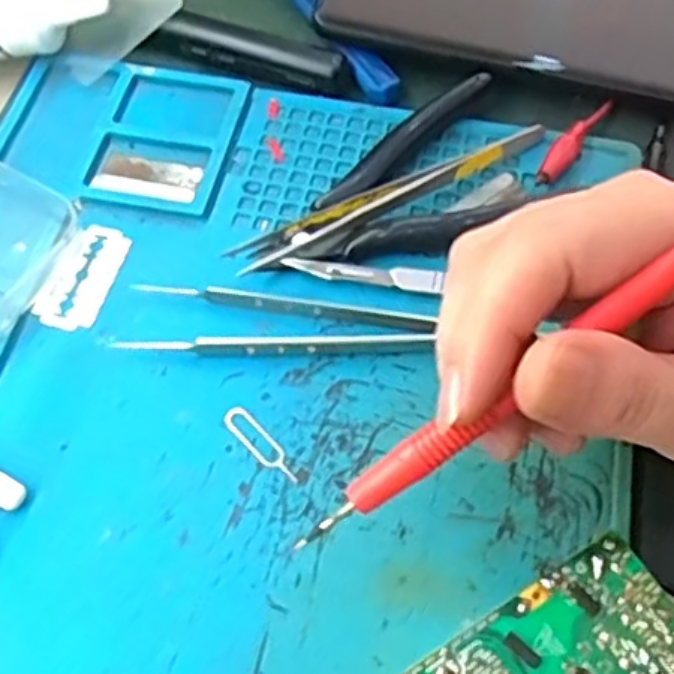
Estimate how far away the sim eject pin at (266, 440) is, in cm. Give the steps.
Edge pixels: (228, 410), (297, 483)
True size ≈ 3.2 cm
Size in pixels = √((297 - 228)² + (483 - 410)²) = 100 px
Focal length ≈ 870 px
Depth = focal length · true size / size in pixels = 870 · 3.2 / 100 = 27.8 cm
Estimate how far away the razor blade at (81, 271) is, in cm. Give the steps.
Edge pixels: (106, 227), (55, 329)
True size ≈ 4.0 cm
Size in pixels = √((106 - 55)² + (329 - 227)²) = 114 px
Depth = focal length · true size / size in pixels = 870 · 4.0 / 114 = 30.5 cm
